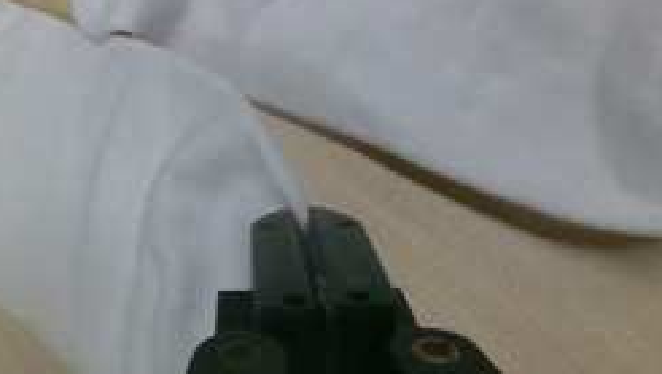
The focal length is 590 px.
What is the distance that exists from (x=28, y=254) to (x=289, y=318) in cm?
11.1

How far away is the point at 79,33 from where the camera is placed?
171 millimetres

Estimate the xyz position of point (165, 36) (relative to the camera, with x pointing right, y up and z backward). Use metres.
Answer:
(-0.049, 0.045, -0.171)

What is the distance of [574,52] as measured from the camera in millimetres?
166

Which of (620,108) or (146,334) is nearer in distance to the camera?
(146,334)

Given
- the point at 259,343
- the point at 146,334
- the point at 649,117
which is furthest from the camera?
the point at 649,117

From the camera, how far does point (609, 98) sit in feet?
0.534

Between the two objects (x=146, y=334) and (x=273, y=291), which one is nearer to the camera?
(x=273, y=291)

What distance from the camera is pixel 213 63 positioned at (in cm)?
16.9

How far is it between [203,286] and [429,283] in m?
0.058

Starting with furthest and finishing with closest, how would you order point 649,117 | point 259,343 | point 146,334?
1. point 649,117
2. point 146,334
3. point 259,343

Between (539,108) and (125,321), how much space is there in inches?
4.78

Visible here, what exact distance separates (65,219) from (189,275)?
44mm

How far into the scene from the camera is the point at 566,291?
0.502 ft

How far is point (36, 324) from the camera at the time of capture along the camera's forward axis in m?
0.151

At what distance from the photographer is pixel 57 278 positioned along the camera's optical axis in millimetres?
153

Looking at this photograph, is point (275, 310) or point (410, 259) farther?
point (410, 259)

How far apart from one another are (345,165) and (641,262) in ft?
0.251

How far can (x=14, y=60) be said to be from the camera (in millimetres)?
168

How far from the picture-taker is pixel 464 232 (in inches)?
6.16

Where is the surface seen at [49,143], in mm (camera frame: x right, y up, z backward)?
(-82, 13, -162)

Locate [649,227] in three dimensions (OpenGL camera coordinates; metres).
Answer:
(0.077, -0.010, -0.154)

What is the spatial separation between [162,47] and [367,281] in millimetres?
116
